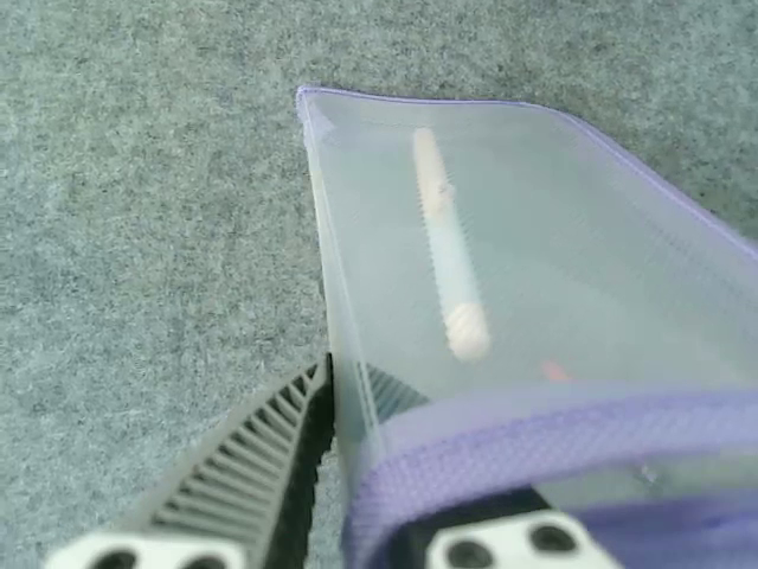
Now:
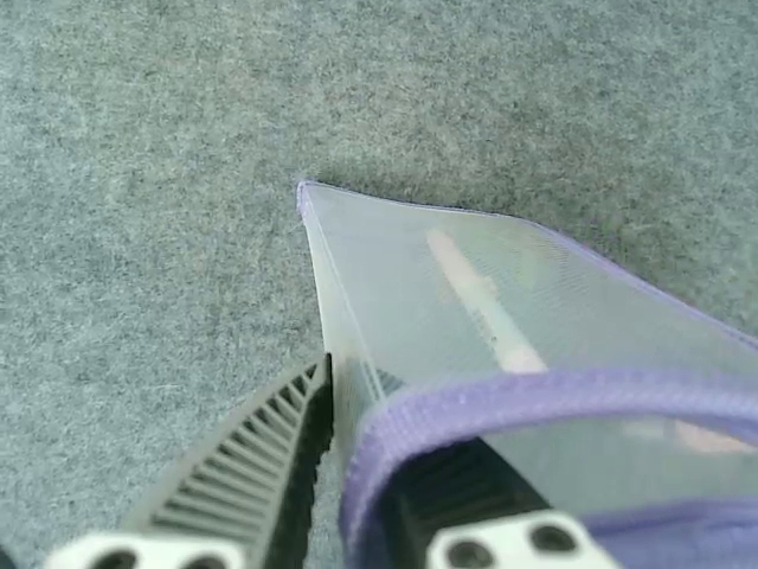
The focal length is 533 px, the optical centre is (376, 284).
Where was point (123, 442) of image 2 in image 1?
[89, 475]
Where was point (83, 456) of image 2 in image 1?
[46, 493]
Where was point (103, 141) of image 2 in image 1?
[37, 142]
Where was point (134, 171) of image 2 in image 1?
[74, 174]
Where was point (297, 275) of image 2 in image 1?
[267, 279]
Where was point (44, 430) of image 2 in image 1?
[2, 468]
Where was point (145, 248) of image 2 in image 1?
[94, 260]
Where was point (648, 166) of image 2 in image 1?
[653, 129]
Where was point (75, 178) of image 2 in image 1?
[9, 186]
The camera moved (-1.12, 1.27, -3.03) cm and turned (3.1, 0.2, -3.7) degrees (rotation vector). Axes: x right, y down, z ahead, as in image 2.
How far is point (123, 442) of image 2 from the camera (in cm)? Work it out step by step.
Match in image 1: (89, 475)
Lens distortion: small
Without the rotation = (89, 475) rotated by (-3.1, -0.2, 3.7) degrees = (68, 489)
Disparity in x = 68 − 123 = -55 px
Pixels from centre = 68 − 376 = -308 px
Depth = (focal length × move right − pixels from centre × move ahead) / disparity = (533 × (-1.12) − (-308) × (-3.03)) / (-55) = (-596.96 − 933.24) / (-55) = -1530.2 / (-55) = 27.8 cm
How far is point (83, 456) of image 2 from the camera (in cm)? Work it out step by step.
Match in image 1: (46, 493)
Lens distortion: small
Without the rotation = (46, 493) rotated by (-3.1, -0.2, 3.7) degrees = (22, 505)
Disparity in x = 22 − 83 = -61 px
Pixels from centre = 22 − 376 = -354 px
Depth = (focal length × move right − pixels from centre × move ahead) / disparity = (533 × (-1.12) − (-354) × (-3.03)) / (-61) = (-596.96 − 1072.62) / (-61) = -1669.58 / (-61) = 27.4 cm
